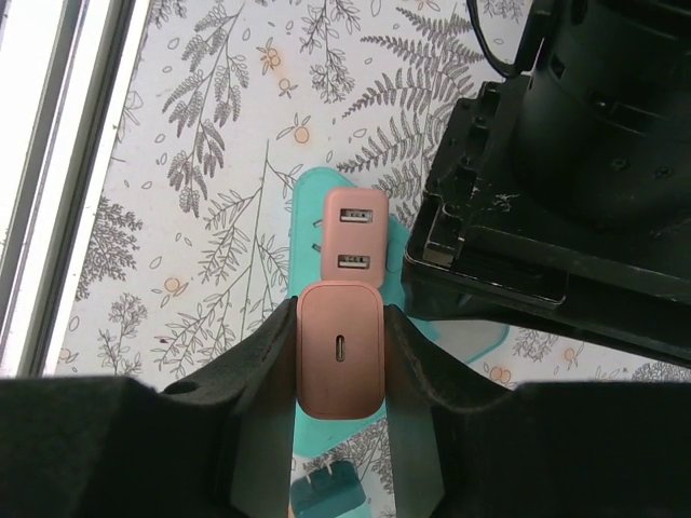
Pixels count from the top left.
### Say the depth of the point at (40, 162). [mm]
207 millimeters

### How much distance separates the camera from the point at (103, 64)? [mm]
208 millimeters

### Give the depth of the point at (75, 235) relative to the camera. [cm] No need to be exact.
21 centimeters

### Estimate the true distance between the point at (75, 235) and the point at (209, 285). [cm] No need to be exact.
7 centimeters

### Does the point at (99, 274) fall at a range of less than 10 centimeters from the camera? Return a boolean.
False

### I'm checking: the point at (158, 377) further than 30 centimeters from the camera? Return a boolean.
False

